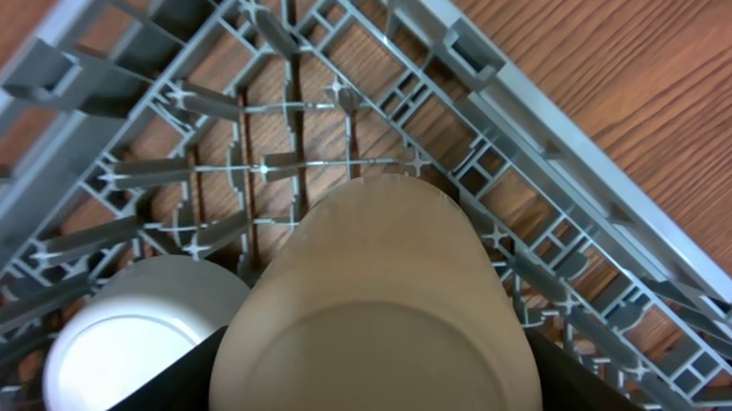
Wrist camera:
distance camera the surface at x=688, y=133 11.0 in.
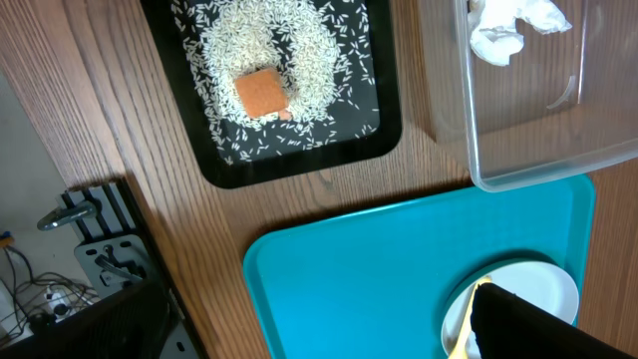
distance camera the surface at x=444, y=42 10.6 in.
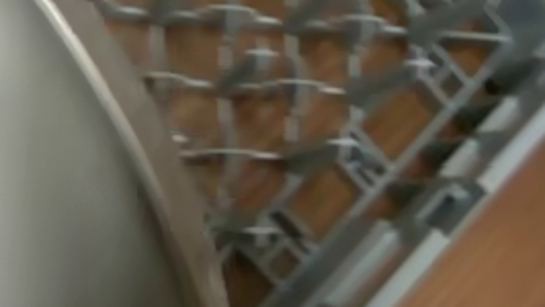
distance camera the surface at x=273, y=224 14.2 in.
